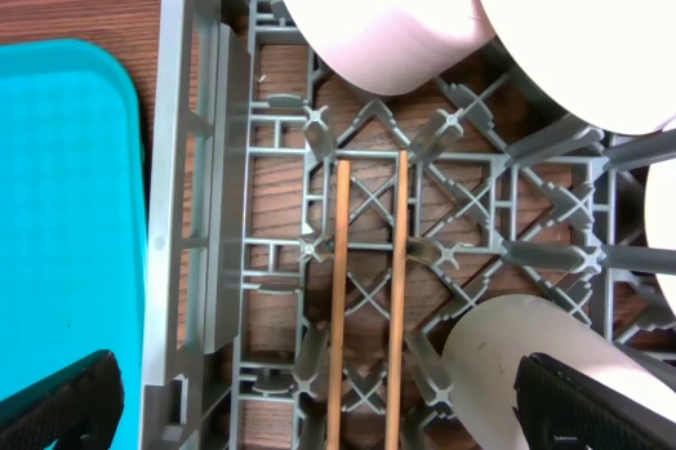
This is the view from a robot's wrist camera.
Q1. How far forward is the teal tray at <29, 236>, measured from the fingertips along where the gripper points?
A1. About 6.4 in, forward only.

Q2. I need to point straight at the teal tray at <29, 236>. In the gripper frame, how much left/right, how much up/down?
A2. Go 7.3 in to the left and 1.9 in down.

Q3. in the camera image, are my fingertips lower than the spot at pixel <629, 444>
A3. No.

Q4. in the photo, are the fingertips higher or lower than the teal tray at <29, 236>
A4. In the photo, the fingertips appear lower than the teal tray at <29, 236>.

